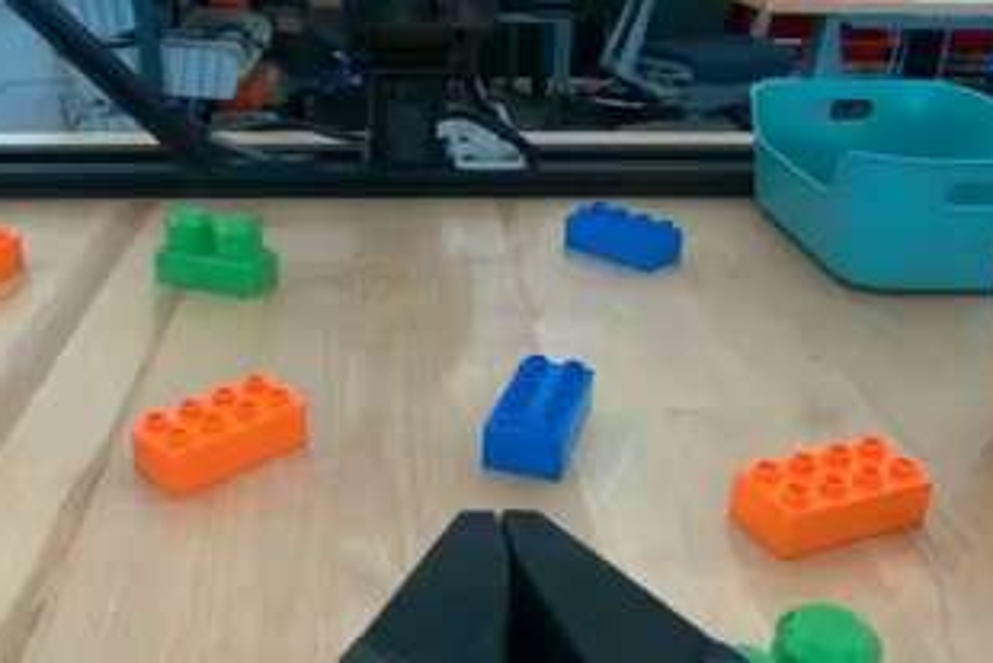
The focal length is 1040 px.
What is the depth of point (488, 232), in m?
0.650
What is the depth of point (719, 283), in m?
0.574
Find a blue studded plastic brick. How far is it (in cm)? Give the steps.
Pixel: (542, 405)
Edges: (501, 402), (576, 431)
Size in pixels = sqrt((576 - 501)^2 + (431 - 402)^2) = 80 px
Real size: about 3.1 cm
Depth = focal length * real size / size in pixels = 1040 * 3.1 / 80 = 40.3 cm
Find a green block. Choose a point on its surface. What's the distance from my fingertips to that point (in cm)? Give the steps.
Where the fingertips would meet: pixel (497, 548), depth: about 10.9 cm
Green block: pixel (216, 257), depth: about 55.7 cm
Ahead = object depth - fingertip depth = 55.7 - 10.9 = 44.8 cm
Right of the fingertips: about -10.8 cm
Down from the fingertips: about -8.0 cm
Straight-line distance = sqrt(ahead^2 + right^2 + down^2) = sqrt(44.8^2 + (-10.8)^2 + (-8.0)^2) = 46.8 cm
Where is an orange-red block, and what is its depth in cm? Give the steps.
Pixel: (844, 494)
Edges: (732, 518), (925, 474)
Size in pixels = sqrt((925 - 732)^2 + (518 - 474)^2) = 198 px
Real size: about 7.0 cm
Depth = focal length * real size / size in pixels = 1040 * 7.0 / 198 = 36.8 cm
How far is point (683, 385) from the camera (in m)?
0.470
